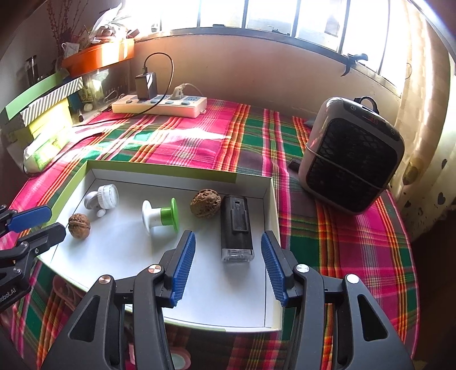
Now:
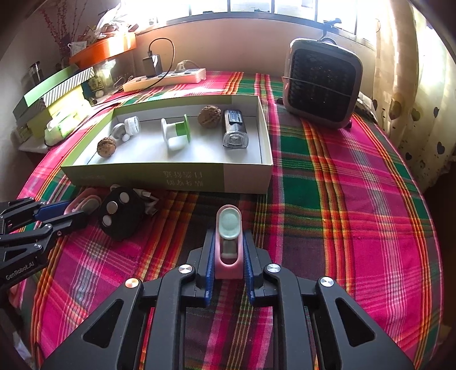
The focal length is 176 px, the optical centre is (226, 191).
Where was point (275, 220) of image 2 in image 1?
[268, 355]
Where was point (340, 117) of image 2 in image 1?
[362, 208]
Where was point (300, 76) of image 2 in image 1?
[329, 154]
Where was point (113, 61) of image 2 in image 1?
[106, 71]
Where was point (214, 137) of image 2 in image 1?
[210, 235]
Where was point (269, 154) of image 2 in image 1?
[277, 312]
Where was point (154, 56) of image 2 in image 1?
[149, 75]
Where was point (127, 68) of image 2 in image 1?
[121, 80]
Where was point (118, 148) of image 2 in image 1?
[92, 226]
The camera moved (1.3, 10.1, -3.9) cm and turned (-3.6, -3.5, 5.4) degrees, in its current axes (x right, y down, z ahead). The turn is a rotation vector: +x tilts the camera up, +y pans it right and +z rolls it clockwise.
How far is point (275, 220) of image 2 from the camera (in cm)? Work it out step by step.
Same point in image 1: (268, 355)
Lens distortion: too large to triangulate
Depth ≈ 13.7 cm
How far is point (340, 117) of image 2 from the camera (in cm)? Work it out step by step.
Same point in image 1: (362, 208)
Lens distortion: too large to triangulate
Depth ≈ 20.0 cm
